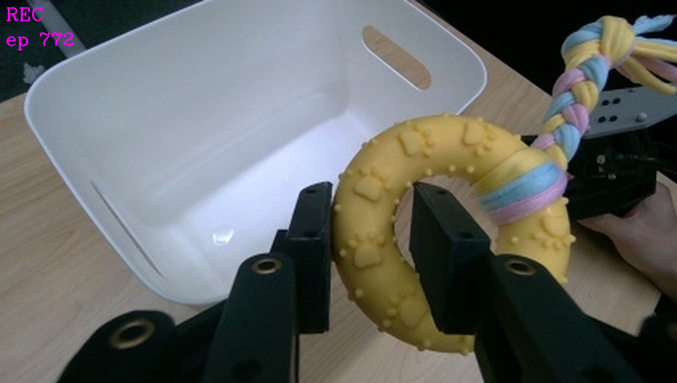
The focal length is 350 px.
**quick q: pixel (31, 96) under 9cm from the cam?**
no

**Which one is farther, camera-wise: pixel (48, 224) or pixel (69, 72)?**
pixel (48, 224)

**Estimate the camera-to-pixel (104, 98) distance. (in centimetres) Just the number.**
23.4

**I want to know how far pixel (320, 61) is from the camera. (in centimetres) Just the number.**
36.4

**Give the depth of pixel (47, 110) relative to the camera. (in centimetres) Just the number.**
19.8

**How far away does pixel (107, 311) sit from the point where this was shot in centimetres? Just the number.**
27.8

